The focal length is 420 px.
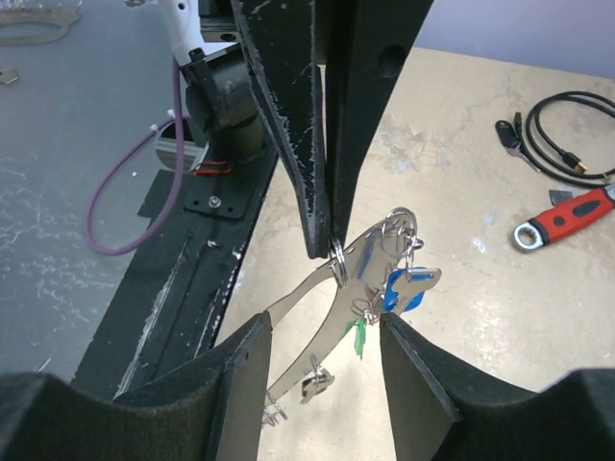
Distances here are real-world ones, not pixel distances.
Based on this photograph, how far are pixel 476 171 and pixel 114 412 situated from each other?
0.52 m

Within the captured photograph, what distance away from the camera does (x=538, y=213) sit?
0.47 metres

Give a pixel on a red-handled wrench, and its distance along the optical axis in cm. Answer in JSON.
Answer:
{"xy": [603, 202], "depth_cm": 45.8}

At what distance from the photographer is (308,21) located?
0.10m

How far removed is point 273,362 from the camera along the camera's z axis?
0.40 metres

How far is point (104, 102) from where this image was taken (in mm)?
567

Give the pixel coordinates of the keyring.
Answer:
(325, 292)

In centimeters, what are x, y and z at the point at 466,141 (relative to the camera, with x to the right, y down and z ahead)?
(20.6, -11.5, 52.9)

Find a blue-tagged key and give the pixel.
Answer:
[406, 286]

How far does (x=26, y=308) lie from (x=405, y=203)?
0.41m

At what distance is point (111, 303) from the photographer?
425mm

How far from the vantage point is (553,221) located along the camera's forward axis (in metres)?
0.45

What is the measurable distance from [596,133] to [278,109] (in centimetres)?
57.6

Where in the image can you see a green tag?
[357, 337]

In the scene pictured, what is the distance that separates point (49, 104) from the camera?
1.861 ft

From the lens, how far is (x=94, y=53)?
0.62 meters

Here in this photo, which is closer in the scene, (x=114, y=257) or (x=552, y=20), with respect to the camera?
(x=114, y=257)

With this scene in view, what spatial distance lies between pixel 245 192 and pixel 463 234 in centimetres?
25.2

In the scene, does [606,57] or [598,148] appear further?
[606,57]

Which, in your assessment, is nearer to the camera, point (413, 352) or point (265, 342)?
point (413, 352)

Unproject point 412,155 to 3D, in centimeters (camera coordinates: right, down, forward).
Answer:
(13.3, -9.5, 52.0)
